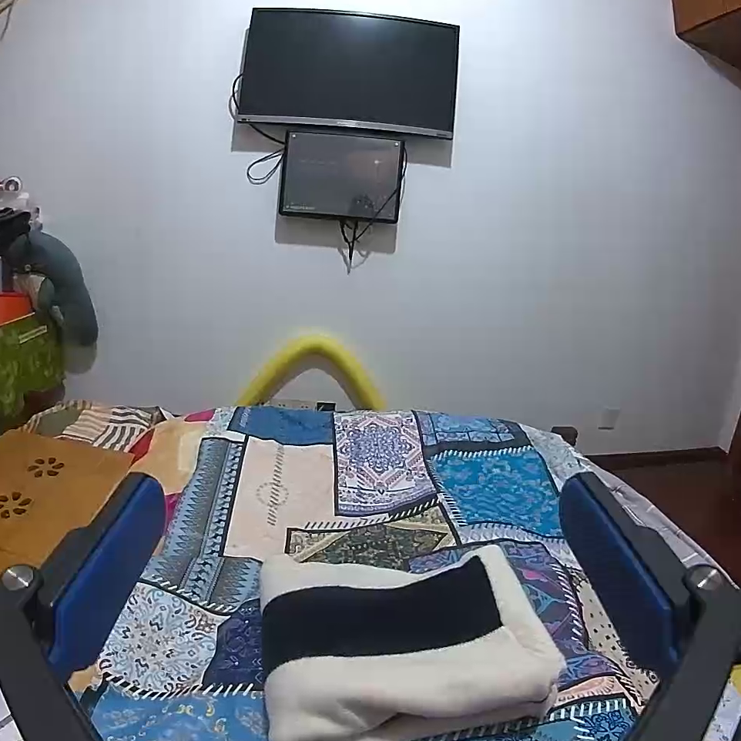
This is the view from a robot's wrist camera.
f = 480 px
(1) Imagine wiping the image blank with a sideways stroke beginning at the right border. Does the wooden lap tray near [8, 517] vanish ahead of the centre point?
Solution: no
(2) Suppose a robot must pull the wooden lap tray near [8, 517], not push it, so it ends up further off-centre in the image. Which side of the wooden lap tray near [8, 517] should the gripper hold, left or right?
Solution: left
